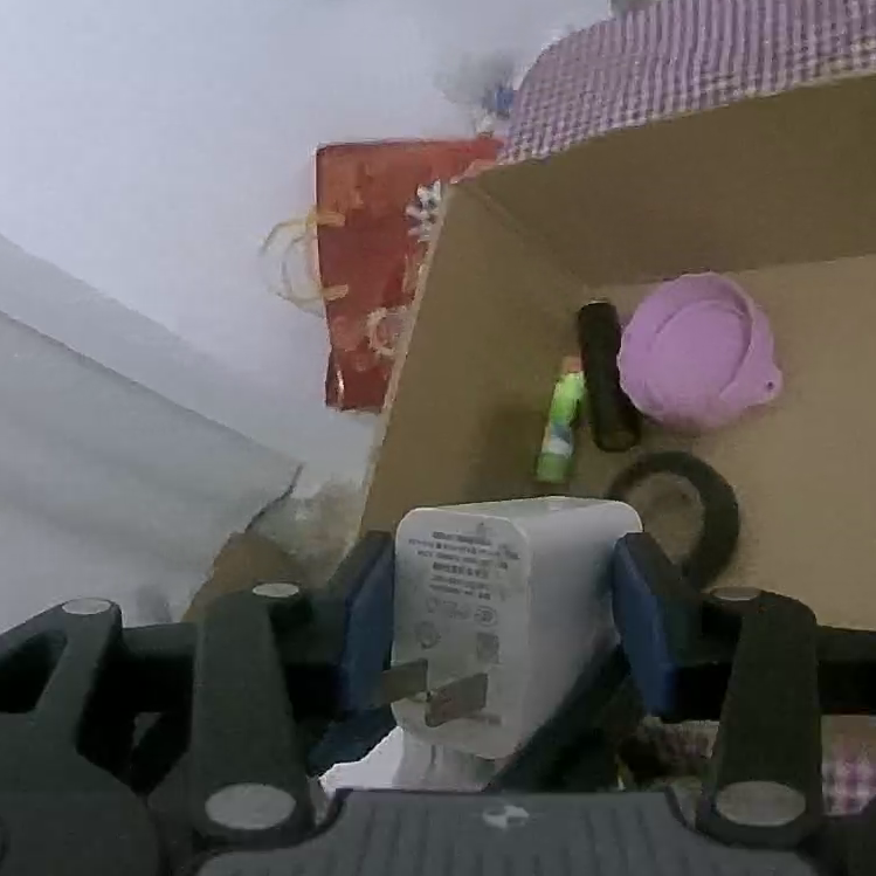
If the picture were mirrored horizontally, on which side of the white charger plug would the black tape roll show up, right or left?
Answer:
left
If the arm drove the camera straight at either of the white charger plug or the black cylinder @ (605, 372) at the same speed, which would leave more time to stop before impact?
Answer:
the black cylinder
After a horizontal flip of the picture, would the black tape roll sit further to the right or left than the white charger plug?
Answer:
left
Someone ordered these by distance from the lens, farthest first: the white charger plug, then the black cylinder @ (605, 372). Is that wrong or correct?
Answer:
wrong
